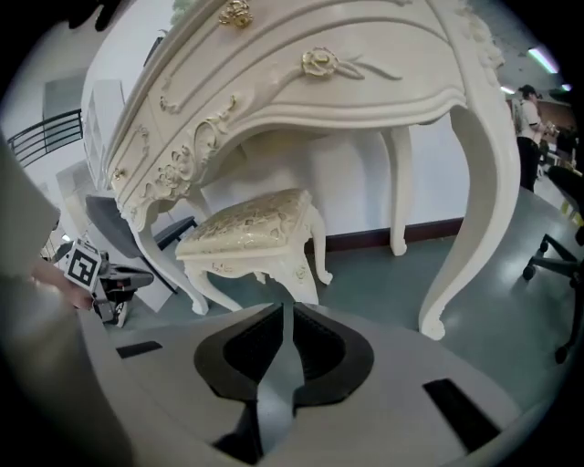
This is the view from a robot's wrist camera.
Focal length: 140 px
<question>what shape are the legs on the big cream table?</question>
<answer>curved, flaring at the feet</answer>
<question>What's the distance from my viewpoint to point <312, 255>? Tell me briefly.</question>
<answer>The depth of point <312, 255> is 28.5 inches.</answer>
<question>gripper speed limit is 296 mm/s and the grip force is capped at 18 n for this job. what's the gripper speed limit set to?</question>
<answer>the gripper speed limit is 296 mm/s.</answer>
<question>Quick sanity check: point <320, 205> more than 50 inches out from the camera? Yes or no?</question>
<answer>No.</answer>
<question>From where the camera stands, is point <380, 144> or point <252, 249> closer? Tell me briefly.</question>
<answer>Depth-wise, of point <380, 144> and point <252, 249>, the nearer is point <252, 249>.</answer>
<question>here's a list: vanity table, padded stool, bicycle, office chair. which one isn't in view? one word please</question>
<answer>bicycle</answer>
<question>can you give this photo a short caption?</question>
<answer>ornate cream vanity with padded seat</answer>
